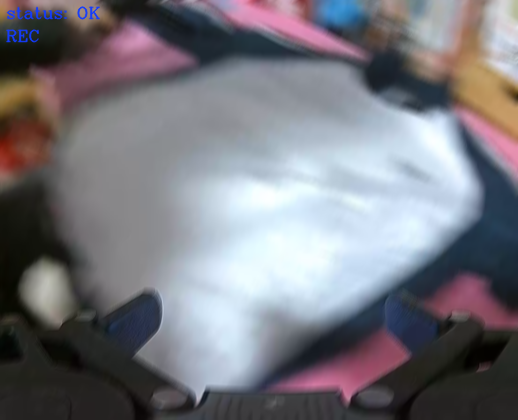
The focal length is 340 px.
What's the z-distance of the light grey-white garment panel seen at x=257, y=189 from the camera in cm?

31.2 cm.

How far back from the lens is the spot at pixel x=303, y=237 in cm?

27.9 cm.

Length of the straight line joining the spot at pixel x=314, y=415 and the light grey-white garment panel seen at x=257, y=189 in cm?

26.7 cm.

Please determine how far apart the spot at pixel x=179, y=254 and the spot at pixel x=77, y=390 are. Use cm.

20.7 cm.

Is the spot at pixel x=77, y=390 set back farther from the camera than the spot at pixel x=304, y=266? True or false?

False.

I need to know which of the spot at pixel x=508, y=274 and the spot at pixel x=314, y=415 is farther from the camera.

The spot at pixel x=508, y=274.

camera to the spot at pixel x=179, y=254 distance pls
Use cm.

25.8 cm.

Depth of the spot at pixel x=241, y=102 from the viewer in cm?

41.1 cm.

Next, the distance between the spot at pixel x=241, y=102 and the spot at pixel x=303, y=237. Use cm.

20.9 cm.

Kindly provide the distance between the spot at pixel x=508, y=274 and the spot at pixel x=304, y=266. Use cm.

20.1 cm.

